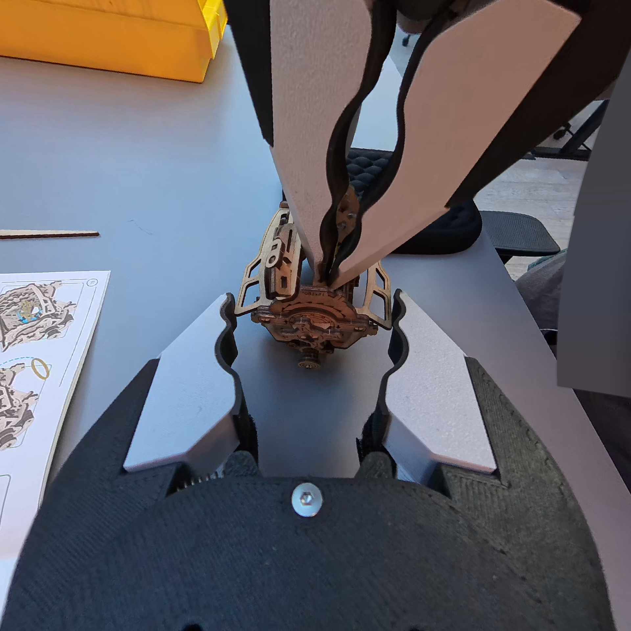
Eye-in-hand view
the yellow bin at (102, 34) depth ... 280mm
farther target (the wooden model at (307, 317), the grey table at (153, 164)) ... The grey table
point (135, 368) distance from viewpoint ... 154mm
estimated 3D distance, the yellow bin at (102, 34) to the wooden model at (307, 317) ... 407mm
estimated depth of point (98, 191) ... 217mm
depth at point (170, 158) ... 250mm
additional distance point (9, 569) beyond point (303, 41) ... 45mm
